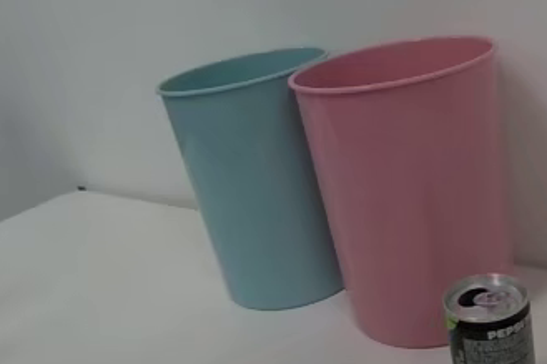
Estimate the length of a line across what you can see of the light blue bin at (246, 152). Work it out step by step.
True size ≈ 26.2 cm
Opposite edges: (239, 57), (275, 307)
Apparent size = √((275 - 239)² + (307 - 57)²) = 253 px
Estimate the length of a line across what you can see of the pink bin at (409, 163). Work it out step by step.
True size ≈ 14.3 cm
Opposite edges: (328, 217), (503, 168)
Apparent size = √((503 - 328)² + (217 - 168)²) = 182 px
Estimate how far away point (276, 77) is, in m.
0.543
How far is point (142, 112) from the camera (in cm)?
90.9
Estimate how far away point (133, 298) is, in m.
0.712
